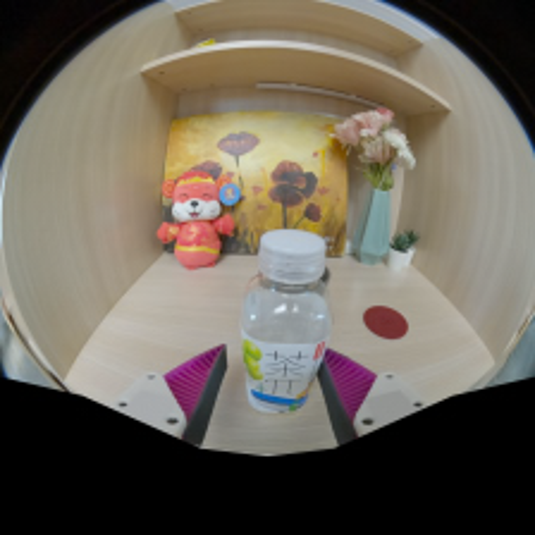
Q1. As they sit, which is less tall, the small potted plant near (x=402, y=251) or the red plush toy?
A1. The small potted plant

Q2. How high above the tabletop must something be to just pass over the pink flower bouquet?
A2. About 0.386 m

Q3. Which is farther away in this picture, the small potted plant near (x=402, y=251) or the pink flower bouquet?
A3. The small potted plant

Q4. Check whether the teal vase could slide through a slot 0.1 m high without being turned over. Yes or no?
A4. No

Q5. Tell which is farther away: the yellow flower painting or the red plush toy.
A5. The yellow flower painting

